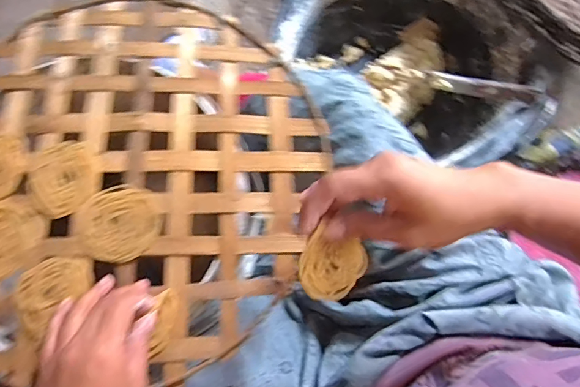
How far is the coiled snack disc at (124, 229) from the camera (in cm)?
40.8
